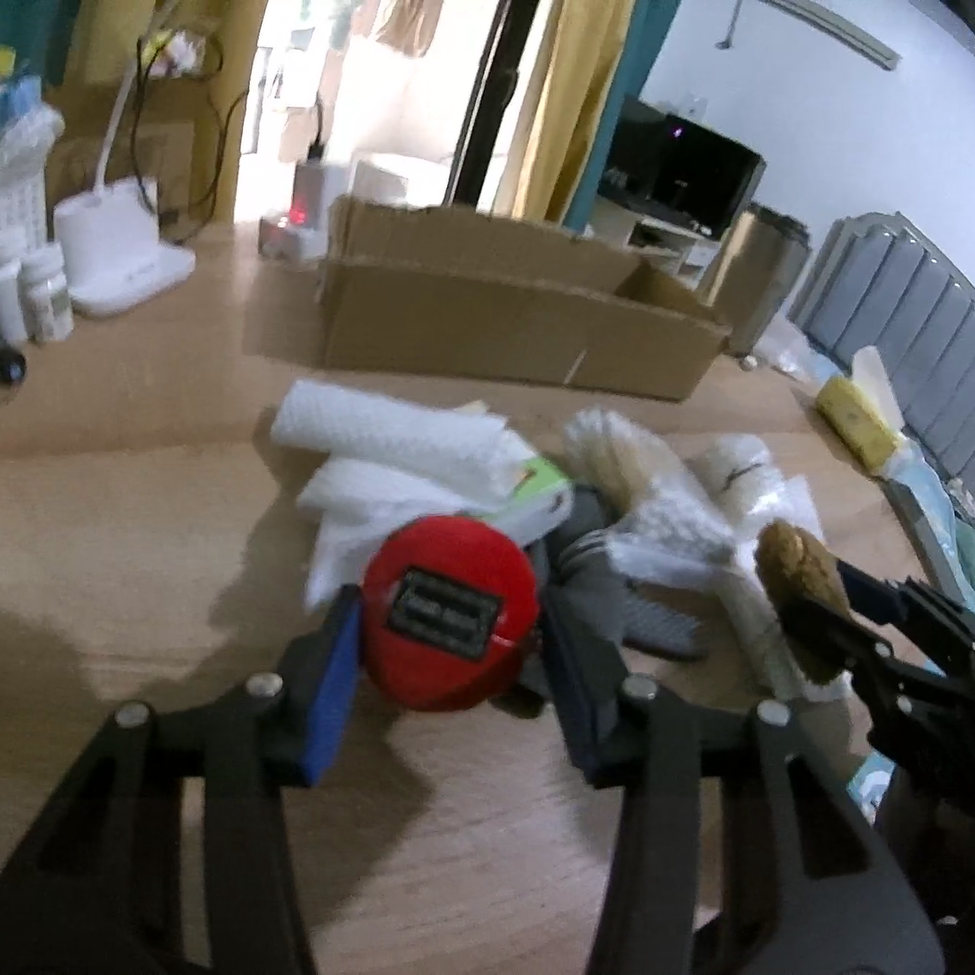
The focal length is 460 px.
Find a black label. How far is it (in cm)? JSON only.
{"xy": [436, 610], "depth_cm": 9.7}
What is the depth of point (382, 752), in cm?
12.2
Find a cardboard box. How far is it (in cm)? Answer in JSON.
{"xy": [441, 289], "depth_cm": 20.4}
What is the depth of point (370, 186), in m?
2.093
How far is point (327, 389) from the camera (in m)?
0.188
